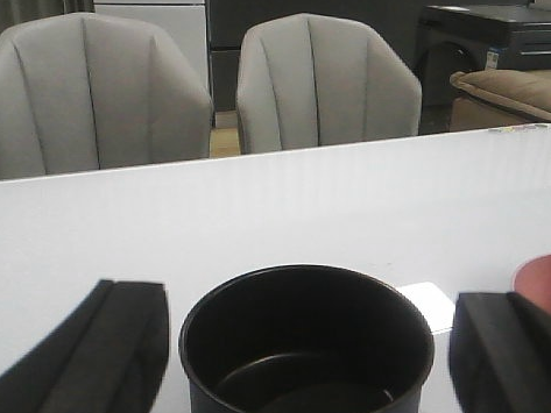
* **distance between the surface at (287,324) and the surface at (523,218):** 41cm
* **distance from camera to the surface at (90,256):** 64cm
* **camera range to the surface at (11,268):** 62cm
